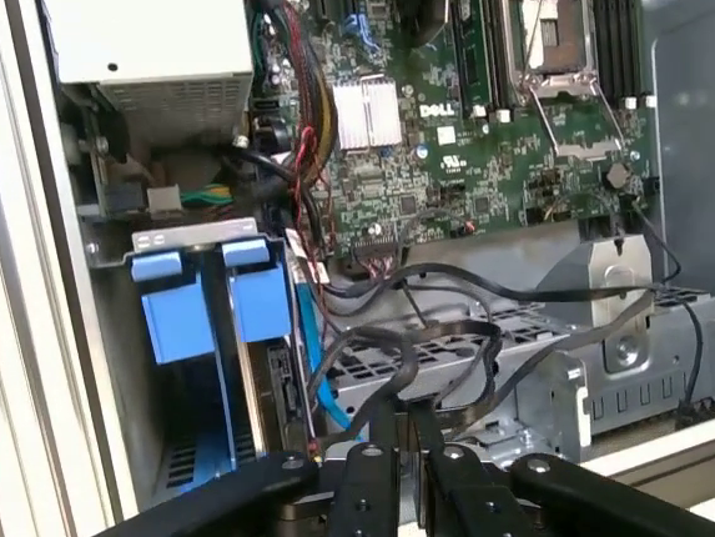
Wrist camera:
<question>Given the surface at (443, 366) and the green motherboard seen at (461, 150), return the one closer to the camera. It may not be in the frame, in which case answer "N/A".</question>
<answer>surface at (443, 366)</answer>
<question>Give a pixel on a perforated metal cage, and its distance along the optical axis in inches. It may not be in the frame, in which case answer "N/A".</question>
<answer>(535, 403), 11 inches</answer>
